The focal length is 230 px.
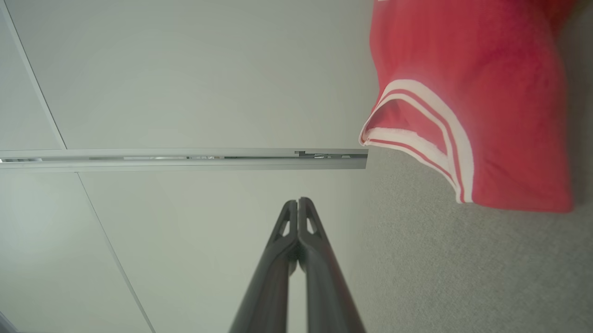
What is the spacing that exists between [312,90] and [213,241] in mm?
712

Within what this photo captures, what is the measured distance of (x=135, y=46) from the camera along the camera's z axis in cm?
65.4

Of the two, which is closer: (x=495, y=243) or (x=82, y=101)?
(x=495, y=243)

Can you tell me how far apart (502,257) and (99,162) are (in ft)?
3.538

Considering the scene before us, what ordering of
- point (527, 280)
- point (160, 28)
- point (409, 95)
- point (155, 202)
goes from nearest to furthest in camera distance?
point (527, 280), point (409, 95), point (160, 28), point (155, 202)

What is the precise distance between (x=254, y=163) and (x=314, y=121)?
0.827 feet

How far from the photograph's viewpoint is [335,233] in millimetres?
901

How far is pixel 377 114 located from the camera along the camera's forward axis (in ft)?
0.858

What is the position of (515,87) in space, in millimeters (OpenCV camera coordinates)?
(120, -52, 119)

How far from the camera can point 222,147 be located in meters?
0.783

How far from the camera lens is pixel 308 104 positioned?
722 millimetres

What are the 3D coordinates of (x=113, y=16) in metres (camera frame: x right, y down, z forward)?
(-0.514, -0.473, 0.620)

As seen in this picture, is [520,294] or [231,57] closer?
[520,294]

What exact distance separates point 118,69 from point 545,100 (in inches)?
36.55

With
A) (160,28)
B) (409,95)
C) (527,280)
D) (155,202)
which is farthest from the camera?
(155,202)

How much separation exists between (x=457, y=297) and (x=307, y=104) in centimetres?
64.3

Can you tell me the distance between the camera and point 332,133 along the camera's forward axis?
76.2 cm

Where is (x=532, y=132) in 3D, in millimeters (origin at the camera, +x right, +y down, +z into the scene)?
(127, -28, 117)

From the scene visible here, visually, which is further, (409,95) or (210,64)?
(210,64)

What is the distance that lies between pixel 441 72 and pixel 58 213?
1.332 metres

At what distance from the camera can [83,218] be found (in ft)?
3.011

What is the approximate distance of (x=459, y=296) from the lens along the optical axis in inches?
7.52

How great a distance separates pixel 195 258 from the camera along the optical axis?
1.004 meters
